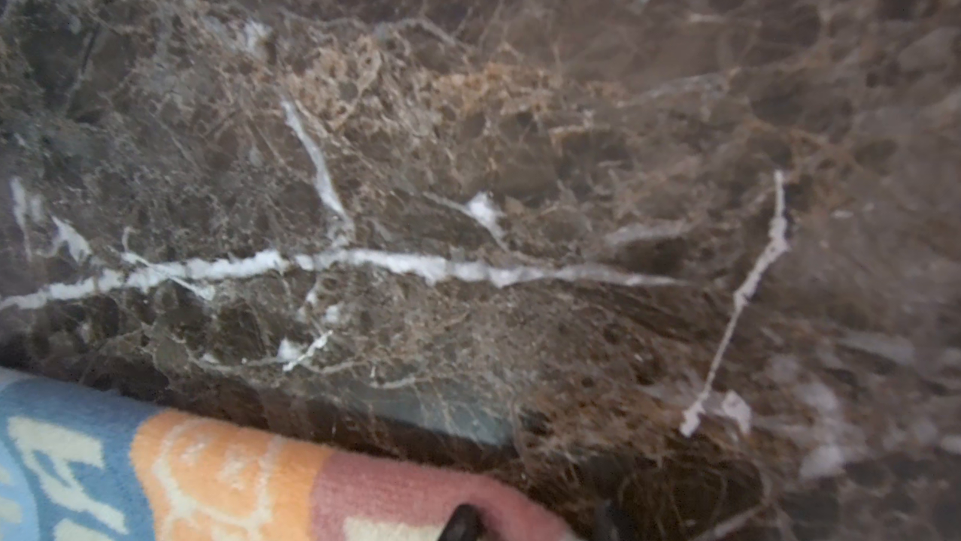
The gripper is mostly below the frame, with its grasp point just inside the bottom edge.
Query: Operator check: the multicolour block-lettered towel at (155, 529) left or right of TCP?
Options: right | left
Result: left
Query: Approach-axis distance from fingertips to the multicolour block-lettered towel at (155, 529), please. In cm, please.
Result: 1.6 cm
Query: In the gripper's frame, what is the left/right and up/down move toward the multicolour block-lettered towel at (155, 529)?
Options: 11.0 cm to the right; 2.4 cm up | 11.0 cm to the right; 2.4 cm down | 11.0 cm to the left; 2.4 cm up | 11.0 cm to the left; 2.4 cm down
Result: 11.0 cm to the left; 2.4 cm down
